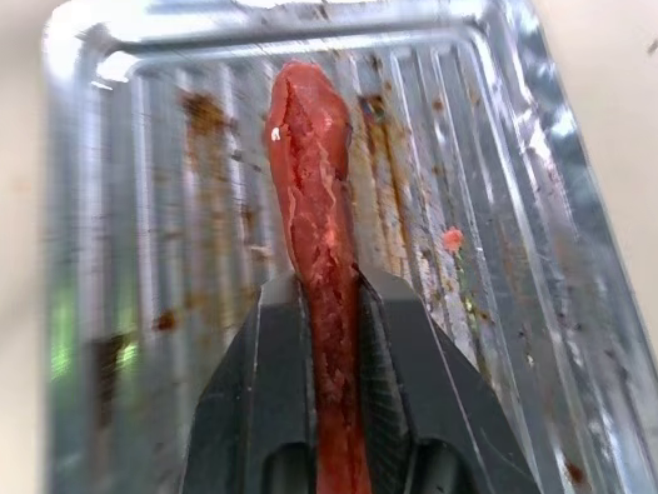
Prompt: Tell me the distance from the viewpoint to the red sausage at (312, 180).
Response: ~0.091 meters.

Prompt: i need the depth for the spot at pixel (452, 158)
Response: ~0.144 meters.

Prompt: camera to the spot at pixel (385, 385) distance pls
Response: ~0.067 meters.

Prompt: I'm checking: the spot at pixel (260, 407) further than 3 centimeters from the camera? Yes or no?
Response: Yes.

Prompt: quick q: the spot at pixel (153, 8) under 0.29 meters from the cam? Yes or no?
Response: Yes.

